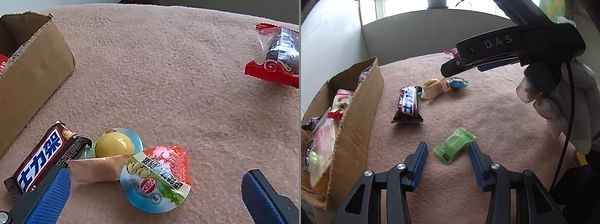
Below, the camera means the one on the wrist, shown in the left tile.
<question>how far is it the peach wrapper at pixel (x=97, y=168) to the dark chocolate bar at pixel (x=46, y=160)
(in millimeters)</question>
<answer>42 millimeters</answer>
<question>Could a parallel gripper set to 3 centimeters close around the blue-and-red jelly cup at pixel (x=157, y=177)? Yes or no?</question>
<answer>no</answer>
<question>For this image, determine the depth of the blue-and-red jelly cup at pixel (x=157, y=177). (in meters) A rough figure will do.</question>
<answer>0.13 meters</answer>
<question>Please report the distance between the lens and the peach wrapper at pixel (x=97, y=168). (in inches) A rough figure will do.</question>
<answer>6 inches</answer>
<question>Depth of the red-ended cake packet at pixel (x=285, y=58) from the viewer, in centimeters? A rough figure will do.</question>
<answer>14 centimeters</answer>
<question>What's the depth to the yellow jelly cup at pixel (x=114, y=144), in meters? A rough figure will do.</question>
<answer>0.15 meters</answer>
